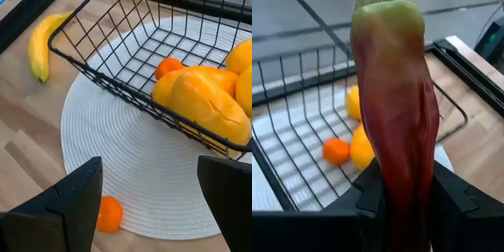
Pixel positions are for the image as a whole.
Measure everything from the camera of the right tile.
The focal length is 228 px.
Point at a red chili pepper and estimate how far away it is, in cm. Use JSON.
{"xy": [396, 105], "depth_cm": 7.9}
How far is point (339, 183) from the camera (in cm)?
35.7
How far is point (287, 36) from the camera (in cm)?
178.2
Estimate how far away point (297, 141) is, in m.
0.377
